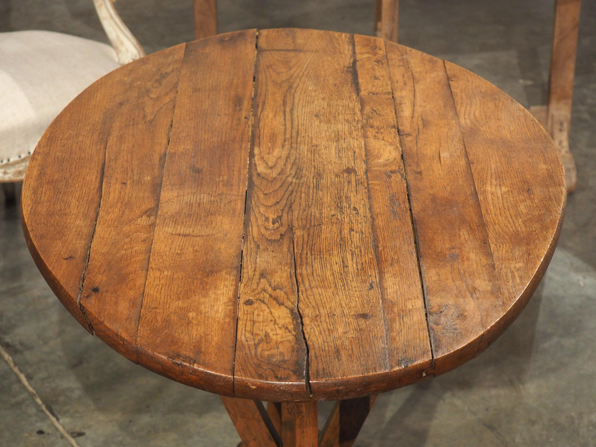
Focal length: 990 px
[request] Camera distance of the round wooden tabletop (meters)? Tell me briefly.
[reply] The round wooden tabletop lies at roughly 1.45 meters from the camera.
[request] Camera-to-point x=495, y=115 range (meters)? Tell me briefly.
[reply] The distance between the lens and point x=495, y=115 is 1.63 meters.
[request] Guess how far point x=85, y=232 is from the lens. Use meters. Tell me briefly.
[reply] The depth of point x=85, y=232 is 1.41 meters.
